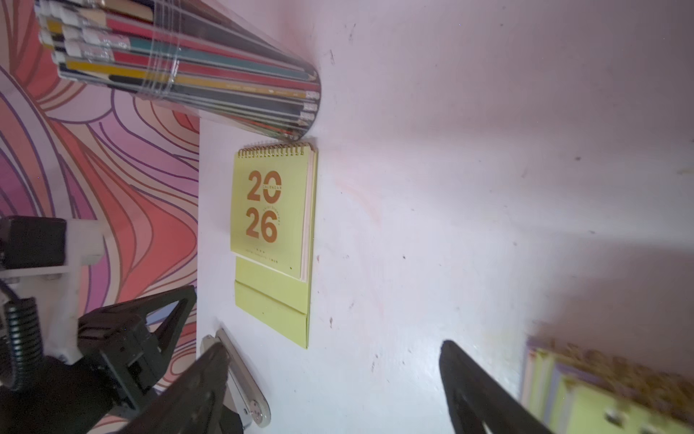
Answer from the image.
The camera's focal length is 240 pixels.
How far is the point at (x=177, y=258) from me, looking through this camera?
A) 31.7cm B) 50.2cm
B) 50.2cm
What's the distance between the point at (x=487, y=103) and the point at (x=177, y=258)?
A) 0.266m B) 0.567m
B) 0.567m
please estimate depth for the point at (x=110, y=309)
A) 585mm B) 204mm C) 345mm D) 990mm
B) 204mm
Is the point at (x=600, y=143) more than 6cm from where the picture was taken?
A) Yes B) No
A) Yes
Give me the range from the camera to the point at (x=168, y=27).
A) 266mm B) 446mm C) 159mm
C) 159mm
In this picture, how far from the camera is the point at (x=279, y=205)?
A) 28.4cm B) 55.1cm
A) 28.4cm
